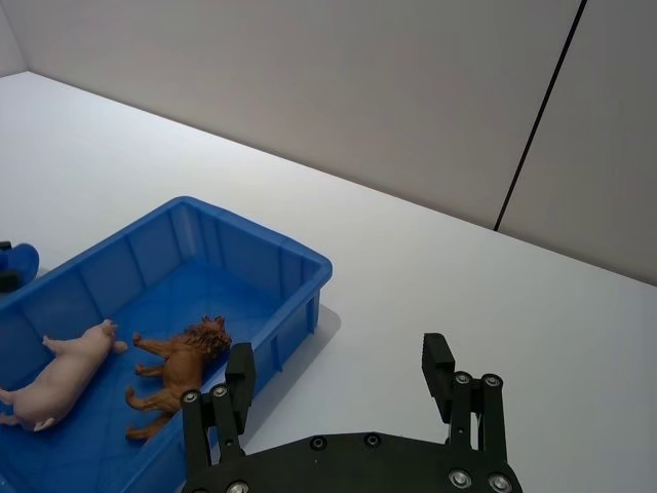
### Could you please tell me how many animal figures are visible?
There are two animal figures.

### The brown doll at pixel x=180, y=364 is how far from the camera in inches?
11.8 inches

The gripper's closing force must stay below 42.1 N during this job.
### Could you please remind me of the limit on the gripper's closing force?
The closing force must stay below 42.1 N.

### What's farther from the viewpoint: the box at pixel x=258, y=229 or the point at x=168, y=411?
The box at pixel x=258, y=229

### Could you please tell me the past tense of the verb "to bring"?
It is "brought".

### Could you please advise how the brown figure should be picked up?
Gently, around its body.

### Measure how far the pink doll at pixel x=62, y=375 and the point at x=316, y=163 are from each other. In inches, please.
15.9 inches

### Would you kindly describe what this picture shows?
A black gripper is over a white surface beside a blue plastic bin holding a pink toy pig and a brown toy lion.

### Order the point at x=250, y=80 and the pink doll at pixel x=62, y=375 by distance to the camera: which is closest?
The pink doll at pixel x=62, y=375

